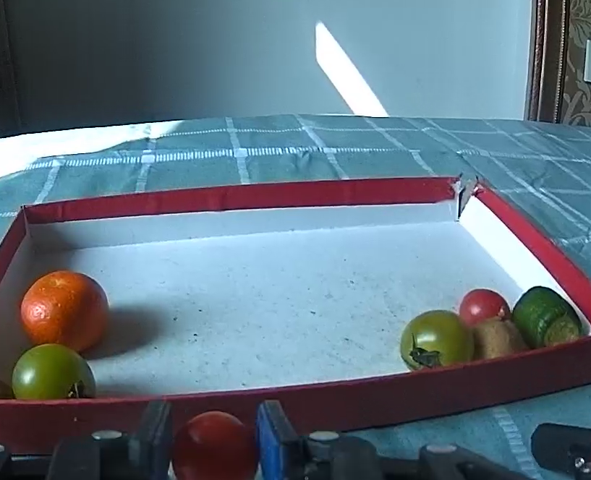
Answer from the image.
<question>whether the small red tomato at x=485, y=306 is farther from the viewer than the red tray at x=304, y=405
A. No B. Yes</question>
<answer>B. Yes</answer>
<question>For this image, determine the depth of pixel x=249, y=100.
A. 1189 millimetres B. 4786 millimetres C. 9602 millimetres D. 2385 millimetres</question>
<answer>A. 1189 millimetres</answer>
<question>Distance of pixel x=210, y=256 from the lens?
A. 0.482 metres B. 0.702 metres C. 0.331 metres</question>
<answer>C. 0.331 metres</answer>
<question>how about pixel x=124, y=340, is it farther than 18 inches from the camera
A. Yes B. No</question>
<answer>B. No</answer>
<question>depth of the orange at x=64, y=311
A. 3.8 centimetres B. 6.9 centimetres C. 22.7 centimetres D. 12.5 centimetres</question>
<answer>C. 22.7 centimetres</answer>
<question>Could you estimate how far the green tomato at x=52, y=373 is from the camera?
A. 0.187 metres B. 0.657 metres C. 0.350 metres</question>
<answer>A. 0.187 metres</answer>
